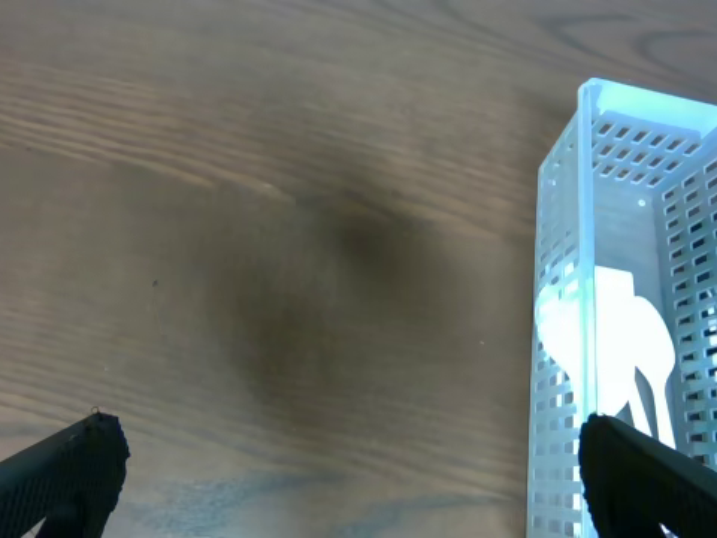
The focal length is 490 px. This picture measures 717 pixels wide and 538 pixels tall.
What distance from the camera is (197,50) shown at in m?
0.406

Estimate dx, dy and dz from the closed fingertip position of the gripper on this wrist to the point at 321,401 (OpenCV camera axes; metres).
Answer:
(-0.020, 0.051, 0.216)

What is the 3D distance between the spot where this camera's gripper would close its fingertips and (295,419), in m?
0.222

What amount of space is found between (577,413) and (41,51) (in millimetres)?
470

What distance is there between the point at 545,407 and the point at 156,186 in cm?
30.8

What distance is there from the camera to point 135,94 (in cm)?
38.0

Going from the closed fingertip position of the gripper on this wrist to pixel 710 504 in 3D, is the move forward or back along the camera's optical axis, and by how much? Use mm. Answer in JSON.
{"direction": "back", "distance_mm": 33}

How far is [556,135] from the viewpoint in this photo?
42.3 centimetres

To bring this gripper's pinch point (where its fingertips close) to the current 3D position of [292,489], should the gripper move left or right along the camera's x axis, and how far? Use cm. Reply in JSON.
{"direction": "left", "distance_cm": 3.7}

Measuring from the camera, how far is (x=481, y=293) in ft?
1.167

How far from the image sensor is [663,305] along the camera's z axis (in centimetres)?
37.0

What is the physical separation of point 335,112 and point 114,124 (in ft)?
0.567

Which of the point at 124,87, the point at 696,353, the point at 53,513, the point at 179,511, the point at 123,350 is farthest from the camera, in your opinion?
the point at 124,87

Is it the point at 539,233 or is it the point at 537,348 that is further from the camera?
the point at 539,233

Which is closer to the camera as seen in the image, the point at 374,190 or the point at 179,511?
the point at 179,511

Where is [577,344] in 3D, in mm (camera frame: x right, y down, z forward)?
(124, 43, 277)

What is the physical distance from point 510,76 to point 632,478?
42.9cm

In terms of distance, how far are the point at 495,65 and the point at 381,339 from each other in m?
0.282

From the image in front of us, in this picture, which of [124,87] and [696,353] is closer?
[696,353]

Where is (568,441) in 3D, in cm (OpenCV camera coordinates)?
(11.6, 9.5, 27.0)

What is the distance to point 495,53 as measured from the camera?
1.478 ft

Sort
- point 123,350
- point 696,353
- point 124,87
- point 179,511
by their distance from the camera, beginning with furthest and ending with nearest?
point 124,87, point 696,353, point 123,350, point 179,511

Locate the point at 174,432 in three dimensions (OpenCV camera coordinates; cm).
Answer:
(-11.3, 10.0, 29.2)

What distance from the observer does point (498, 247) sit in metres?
0.372

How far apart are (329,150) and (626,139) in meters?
0.223

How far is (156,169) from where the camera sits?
1.172 ft

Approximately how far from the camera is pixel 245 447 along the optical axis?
0.295 meters
